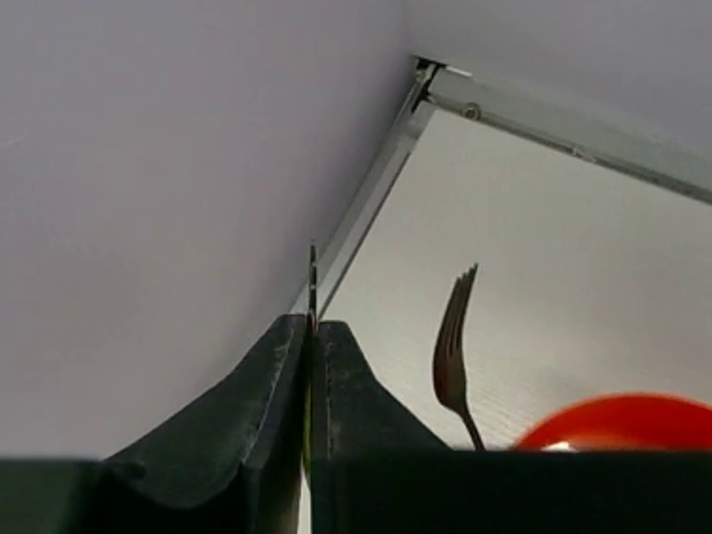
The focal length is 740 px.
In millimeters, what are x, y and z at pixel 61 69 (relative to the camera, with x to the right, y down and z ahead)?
(-99, -67, 245)

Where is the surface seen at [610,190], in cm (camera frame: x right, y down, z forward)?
(15.4, -4.7, 45.0)

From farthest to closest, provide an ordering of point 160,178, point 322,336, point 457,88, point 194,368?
point 457,88
point 194,368
point 160,178
point 322,336

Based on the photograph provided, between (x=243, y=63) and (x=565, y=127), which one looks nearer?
(x=243, y=63)

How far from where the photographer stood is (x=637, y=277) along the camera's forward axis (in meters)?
0.428

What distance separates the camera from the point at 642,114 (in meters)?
0.447

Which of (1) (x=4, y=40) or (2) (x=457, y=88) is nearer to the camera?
(1) (x=4, y=40)

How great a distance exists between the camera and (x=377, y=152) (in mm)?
509

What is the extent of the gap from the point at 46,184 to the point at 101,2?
6.6cm

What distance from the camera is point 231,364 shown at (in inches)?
17.96

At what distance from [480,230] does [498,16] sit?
12.7 cm

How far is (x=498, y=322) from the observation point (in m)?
0.432

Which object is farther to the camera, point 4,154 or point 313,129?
point 313,129

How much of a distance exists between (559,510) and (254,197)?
0.375 metres

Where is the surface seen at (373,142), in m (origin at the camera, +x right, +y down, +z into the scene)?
(0.012, -0.086, 0.509)

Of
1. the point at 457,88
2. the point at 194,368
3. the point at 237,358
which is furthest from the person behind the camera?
the point at 457,88

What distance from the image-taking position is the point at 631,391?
0.406 meters

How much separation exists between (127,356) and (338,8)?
21.3cm

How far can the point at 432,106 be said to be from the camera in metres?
0.499

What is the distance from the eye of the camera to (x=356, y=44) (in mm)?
435

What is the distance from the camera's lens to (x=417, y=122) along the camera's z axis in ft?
1.630

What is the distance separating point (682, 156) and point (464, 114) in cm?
13.8

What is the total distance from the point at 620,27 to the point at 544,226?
120 mm
